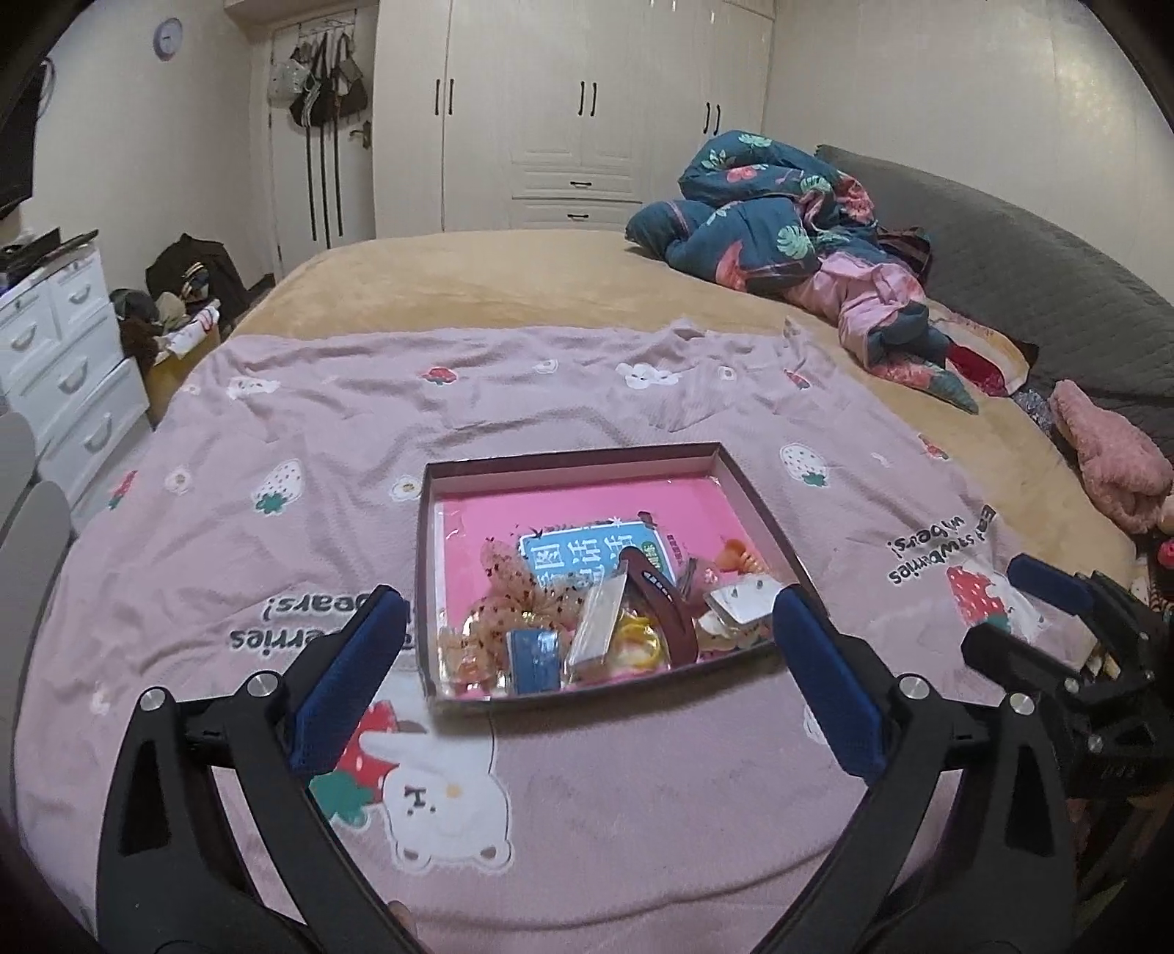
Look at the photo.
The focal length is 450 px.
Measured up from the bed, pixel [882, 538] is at 0 inches.
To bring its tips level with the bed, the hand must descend 7 inches.
